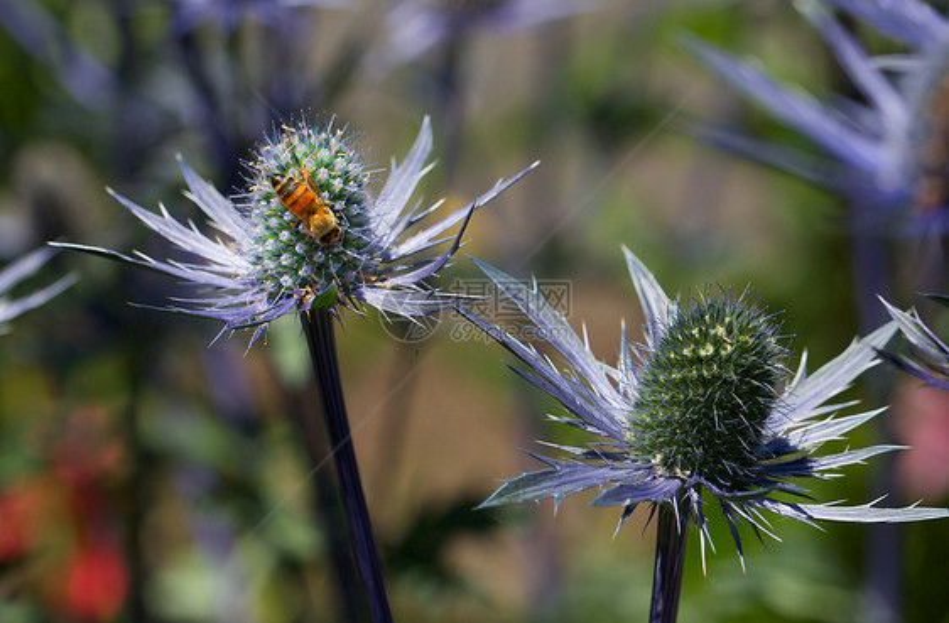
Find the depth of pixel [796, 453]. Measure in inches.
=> 7.7
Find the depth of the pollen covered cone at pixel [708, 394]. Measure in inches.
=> 7.8
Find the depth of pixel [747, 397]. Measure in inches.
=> 7.8
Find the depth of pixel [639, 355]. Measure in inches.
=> 8.2
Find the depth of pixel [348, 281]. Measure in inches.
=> 7.9
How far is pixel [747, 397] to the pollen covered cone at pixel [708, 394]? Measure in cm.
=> 0.5
